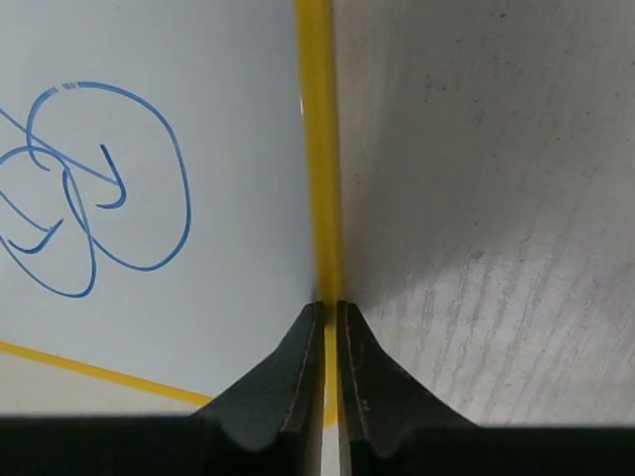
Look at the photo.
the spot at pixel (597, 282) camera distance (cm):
12.2
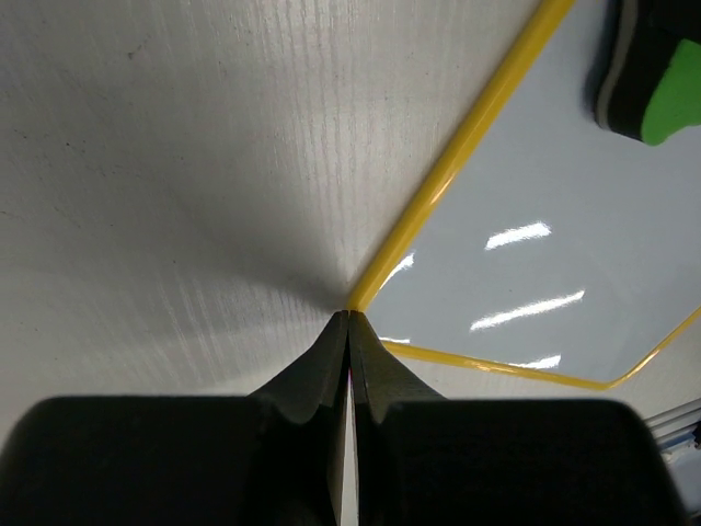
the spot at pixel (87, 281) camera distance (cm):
11.5
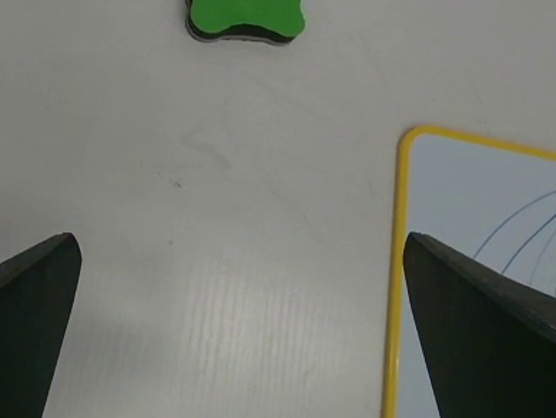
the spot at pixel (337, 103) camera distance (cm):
36.0
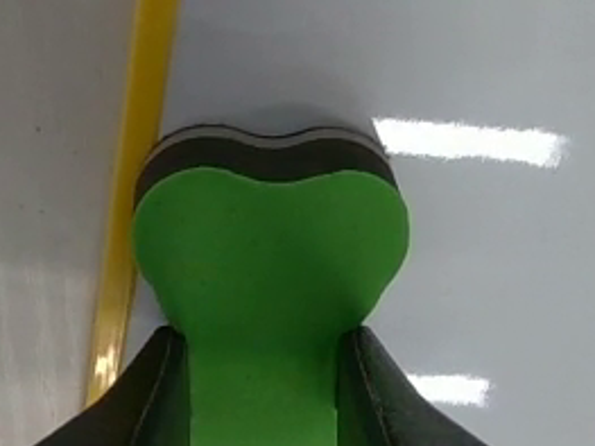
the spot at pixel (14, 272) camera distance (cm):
15.3
